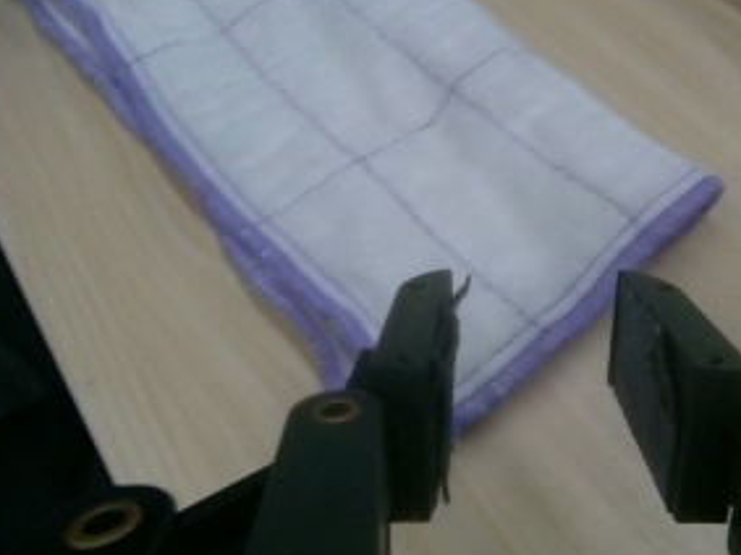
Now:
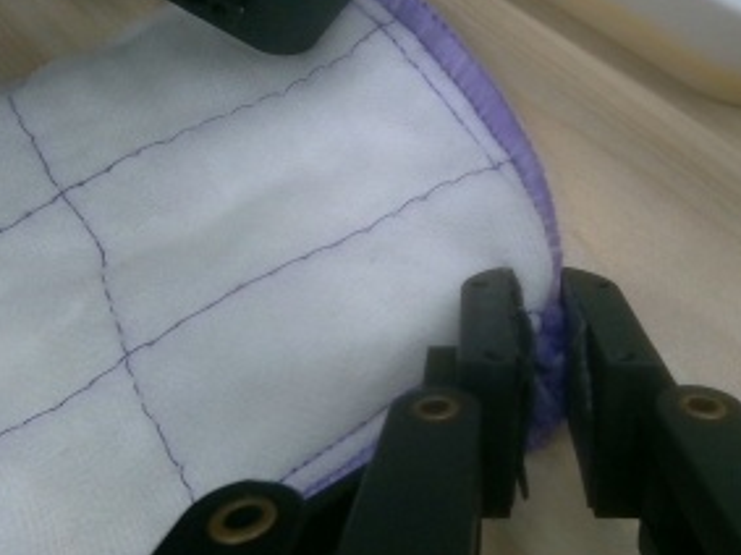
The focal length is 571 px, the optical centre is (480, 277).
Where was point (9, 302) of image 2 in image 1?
[415, 87]
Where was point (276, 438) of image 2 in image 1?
[585, 165]
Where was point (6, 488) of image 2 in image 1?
[423, 169]
